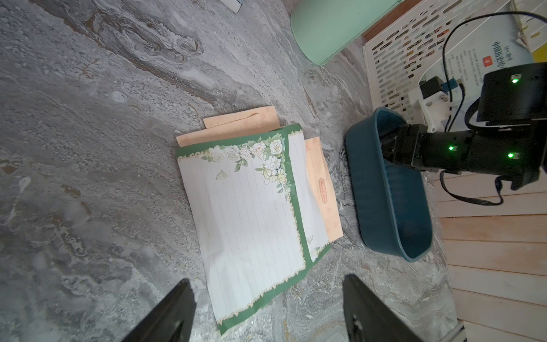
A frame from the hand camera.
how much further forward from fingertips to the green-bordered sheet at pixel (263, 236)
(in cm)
Around 9.5 cm to go.
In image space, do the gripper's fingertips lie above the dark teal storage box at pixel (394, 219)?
No.
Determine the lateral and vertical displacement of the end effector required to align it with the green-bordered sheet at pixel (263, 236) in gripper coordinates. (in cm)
Go 0.6 cm to the left and 6.2 cm down.
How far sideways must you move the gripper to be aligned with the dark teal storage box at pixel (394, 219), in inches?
From here, 7.3 in to the right.
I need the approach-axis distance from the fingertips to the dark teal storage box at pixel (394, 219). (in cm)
Estimated 16.1 cm.
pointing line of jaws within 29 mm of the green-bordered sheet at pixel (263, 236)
no
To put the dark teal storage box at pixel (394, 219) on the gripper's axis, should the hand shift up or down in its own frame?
Move down.
